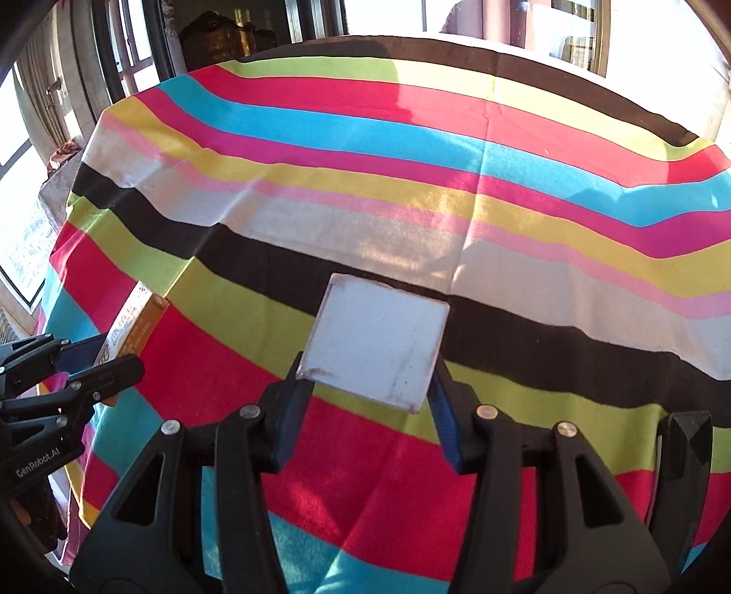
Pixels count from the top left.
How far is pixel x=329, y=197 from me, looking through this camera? 0.254 metres
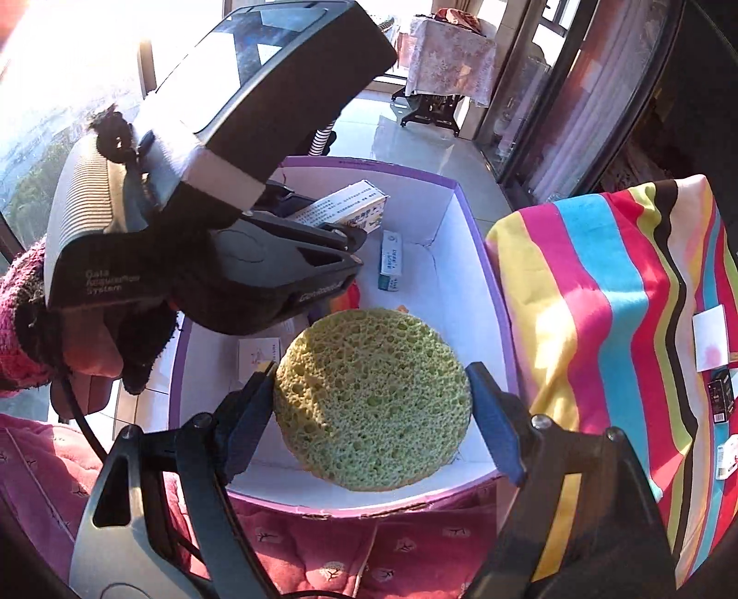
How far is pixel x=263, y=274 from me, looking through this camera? 0.076 metres
